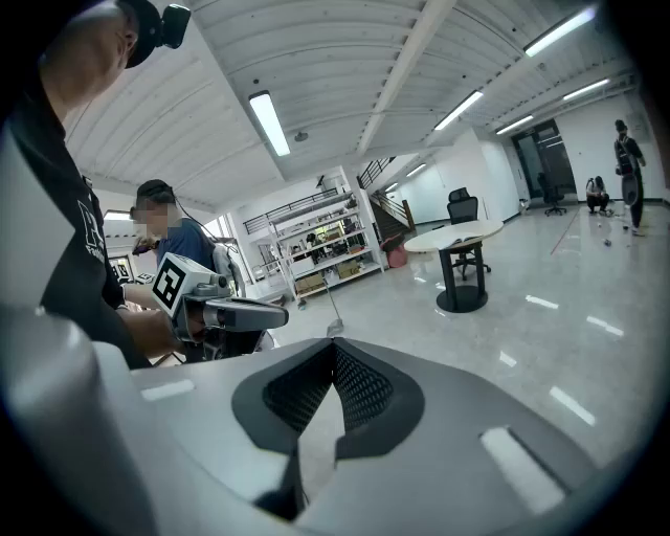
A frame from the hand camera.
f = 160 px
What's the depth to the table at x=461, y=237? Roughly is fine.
1.1 m
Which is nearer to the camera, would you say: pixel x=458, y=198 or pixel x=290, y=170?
pixel x=458, y=198
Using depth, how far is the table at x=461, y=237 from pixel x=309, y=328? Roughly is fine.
2.2 m
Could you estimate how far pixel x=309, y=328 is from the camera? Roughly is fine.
2.2 m
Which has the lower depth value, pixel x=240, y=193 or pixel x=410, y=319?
pixel x=410, y=319
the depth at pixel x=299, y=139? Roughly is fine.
1.9 m
